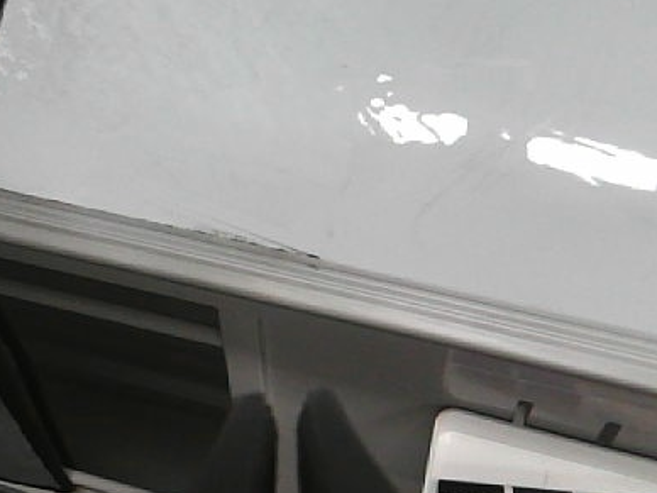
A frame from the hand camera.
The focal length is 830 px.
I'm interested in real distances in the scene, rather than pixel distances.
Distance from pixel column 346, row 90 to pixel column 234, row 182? Roughly 5.3 centimeters.
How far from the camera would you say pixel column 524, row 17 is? Roughly 27.1 centimeters.
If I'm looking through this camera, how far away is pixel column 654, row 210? Roughly 27.5 centimeters.
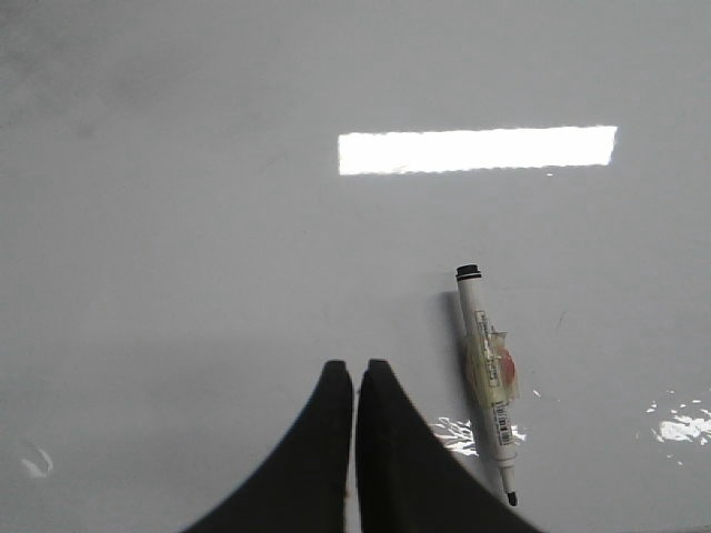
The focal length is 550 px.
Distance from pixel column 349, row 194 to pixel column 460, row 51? Roughly 14.1 centimeters.
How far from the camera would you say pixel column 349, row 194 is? Roughly 37.5 centimeters.
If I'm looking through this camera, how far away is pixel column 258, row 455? Roughly 32.6 centimeters.
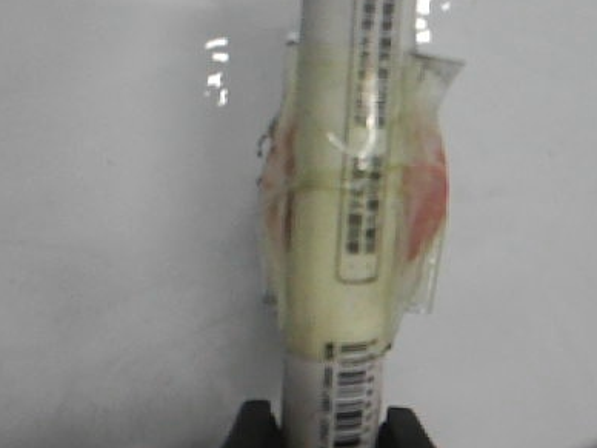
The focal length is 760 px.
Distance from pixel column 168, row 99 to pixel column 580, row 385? Roughly 11.9 centimeters.
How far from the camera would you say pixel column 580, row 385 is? Roughly 18.3 centimeters.
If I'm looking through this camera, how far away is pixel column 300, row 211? Roughly 10.1 centimeters.
